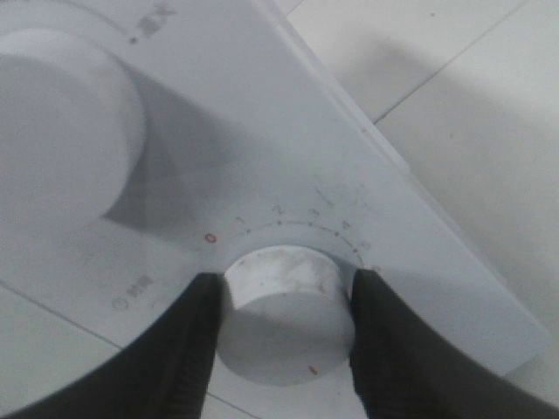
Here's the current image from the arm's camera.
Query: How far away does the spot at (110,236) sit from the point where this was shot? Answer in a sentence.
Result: The depth is 11.0 centimeters.
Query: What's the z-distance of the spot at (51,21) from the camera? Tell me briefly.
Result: Somewhere near 8.7 centimeters.
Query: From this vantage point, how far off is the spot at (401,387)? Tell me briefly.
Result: About 7.7 centimeters.
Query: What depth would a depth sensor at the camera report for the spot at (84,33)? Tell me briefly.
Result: Looks like 8.9 centimeters.
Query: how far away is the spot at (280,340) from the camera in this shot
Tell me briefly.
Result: 10.8 centimeters, roughly.
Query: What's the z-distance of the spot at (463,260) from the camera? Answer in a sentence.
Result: I'd estimate 12.8 centimeters.
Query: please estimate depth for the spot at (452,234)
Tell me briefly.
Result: About 12.3 centimeters from the camera.
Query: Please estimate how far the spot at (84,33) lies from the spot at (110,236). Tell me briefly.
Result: About 4.8 centimeters apart.
